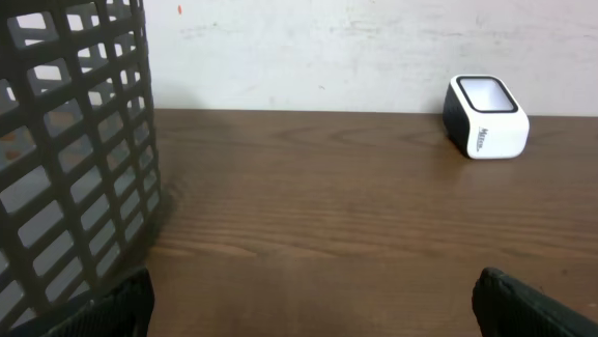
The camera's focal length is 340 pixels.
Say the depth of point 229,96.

0.589 m.

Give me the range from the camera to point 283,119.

0.559 m.

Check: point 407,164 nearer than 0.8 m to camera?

Yes.

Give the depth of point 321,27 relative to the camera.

0.522 m.

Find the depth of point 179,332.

0.252 m.

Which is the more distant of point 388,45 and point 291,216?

Point 388,45.

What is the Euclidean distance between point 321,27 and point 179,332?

0.453 m.

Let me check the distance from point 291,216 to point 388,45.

0.338 m.

